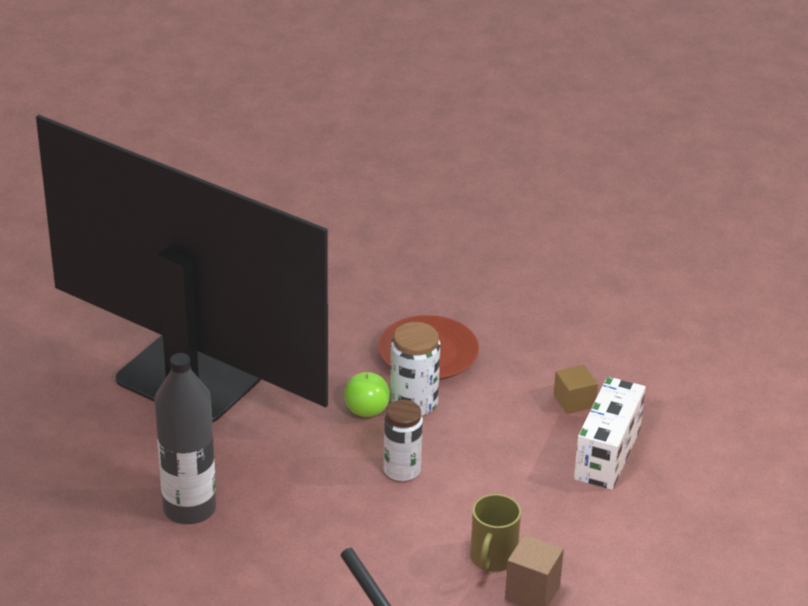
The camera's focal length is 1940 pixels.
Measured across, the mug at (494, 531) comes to 0.07 metres.
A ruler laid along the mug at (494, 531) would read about 0.12 metres.
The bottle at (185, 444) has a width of 0.09 metres.
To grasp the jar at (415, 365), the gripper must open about 0.08 metres.
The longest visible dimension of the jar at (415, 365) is 0.14 metres.
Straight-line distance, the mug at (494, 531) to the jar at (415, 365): 0.39 metres.
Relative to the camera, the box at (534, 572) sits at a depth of 2.97 metres.
